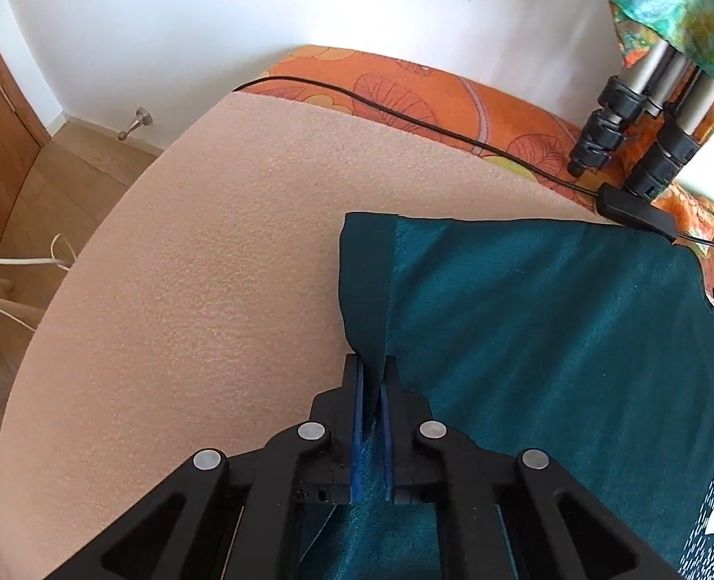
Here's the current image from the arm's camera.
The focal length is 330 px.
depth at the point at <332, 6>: 10.3 inches
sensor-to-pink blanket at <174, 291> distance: 7.0 inches
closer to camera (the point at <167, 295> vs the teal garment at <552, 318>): the teal garment at <552, 318>
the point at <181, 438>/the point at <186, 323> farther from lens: the point at <186, 323>
